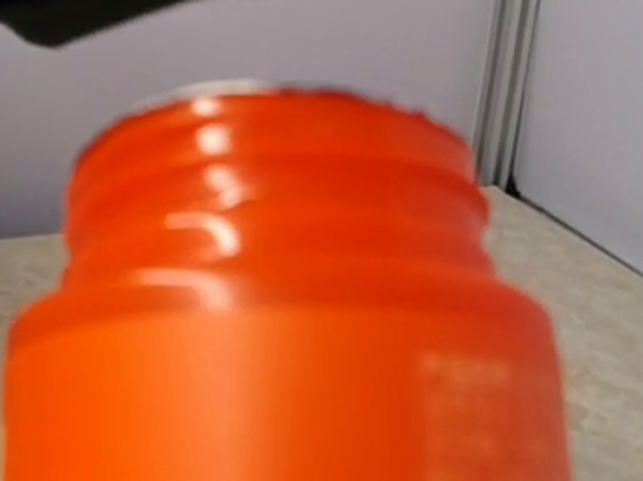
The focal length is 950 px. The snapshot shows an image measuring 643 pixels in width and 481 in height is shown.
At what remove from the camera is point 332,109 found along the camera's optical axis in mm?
76

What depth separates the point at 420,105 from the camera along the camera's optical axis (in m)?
0.918

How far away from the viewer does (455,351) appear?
0.223 feet

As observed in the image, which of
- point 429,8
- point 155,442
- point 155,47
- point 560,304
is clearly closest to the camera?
point 155,442

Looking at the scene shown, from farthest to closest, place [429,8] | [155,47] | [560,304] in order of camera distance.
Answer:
[429,8] > [155,47] > [560,304]

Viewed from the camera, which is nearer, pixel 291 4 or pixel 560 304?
pixel 560 304

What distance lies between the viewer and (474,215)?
0.083 m

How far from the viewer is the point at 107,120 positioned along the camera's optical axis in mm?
768

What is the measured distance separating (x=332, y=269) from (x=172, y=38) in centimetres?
72.7

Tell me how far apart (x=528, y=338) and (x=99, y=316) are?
0.108ft

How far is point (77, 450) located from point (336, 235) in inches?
0.96

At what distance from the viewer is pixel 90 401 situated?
0.219 ft

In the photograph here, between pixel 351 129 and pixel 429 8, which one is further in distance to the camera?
pixel 429 8

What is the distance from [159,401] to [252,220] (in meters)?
0.015

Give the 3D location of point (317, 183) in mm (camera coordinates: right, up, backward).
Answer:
(0, 4, -73)

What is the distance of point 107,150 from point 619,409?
0.555 meters

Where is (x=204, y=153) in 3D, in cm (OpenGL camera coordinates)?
(-0.9, 0.7, -7.4)

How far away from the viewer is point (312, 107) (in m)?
0.075

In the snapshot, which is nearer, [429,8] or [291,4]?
[291,4]

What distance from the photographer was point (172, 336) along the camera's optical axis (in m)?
0.065

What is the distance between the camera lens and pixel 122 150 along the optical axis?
78 mm

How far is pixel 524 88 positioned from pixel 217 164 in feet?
2.960

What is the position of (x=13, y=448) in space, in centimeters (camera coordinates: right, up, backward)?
(-2.4, -1.7, -7.3)
